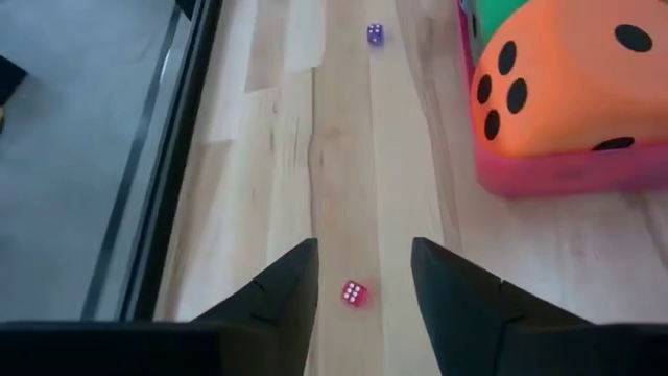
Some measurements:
Estimate how far the point at (304, 107) lies from the tiny red die at pixel (353, 295) in the physical scene.
Answer:
17.7 centimetres
Estimate how far the point at (20, 283) lies from the point at (151, 38) in the physical scene.
Answer:
163.4 centimetres
Estimate how far the point at (613, 197) lies from the point at (103, 230) in the physical scene.
Answer:
208.9 centimetres
Estimate how far the point at (525, 298) lies from the point at (297, 27) in the physical scene.
Answer:
36.4 centimetres
Camera distance of the tiny red die at pixel (353, 295)?
Answer:
22.1 centimetres
